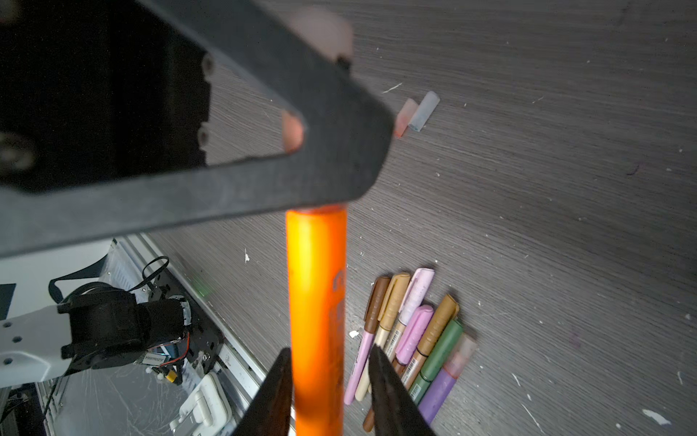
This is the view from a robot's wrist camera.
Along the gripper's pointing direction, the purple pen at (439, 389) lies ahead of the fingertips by 7 cm.
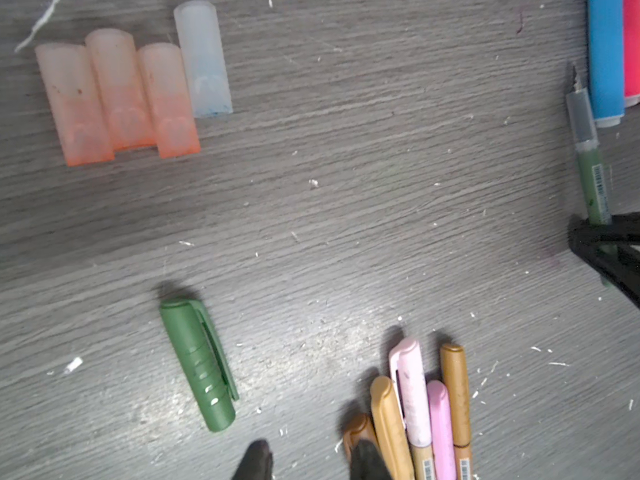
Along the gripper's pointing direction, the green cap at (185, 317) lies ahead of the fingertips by 6 cm.
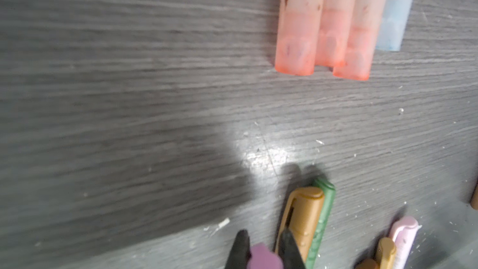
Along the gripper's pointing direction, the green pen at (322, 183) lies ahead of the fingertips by 3 cm.
